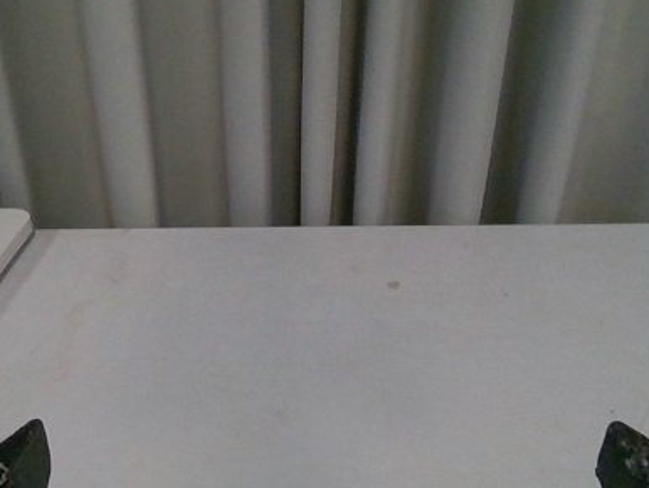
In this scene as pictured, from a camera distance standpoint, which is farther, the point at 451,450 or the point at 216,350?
the point at 216,350

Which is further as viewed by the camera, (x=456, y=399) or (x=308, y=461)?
(x=456, y=399)

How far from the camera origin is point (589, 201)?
2.019ft

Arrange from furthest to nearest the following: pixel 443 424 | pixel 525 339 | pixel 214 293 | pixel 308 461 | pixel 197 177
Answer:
pixel 197 177, pixel 214 293, pixel 525 339, pixel 443 424, pixel 308 461

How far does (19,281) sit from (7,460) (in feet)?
1.349

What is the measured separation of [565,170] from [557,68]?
0.082 metres

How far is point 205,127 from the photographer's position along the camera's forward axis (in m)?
0.561

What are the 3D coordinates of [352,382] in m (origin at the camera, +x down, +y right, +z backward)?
(0.077, 0.015, -0.371)

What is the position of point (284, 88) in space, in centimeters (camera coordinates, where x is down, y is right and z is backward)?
(-12.4, -3.3, -54.5)

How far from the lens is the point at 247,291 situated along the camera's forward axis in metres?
0.452

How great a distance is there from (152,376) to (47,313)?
10.2 centimetres

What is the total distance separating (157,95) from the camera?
54.6 cm

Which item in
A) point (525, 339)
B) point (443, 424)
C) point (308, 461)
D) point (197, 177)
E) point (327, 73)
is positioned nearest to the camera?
point (308, 461)

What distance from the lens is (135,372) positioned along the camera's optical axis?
0.372 meters

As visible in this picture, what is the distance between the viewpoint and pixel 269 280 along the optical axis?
0.467 metres

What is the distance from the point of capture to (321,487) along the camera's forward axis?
305 millimetres

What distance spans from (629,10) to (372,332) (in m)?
0.328

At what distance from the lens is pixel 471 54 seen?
1.705 feet

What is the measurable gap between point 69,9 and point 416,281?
0.332 metres

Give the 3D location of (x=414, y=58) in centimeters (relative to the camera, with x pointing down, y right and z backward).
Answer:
(-14.2, 6.8, -53.4)

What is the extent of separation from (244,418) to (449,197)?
301 mm

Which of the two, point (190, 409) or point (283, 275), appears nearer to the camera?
point (190, 409)

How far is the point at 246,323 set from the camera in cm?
41.9
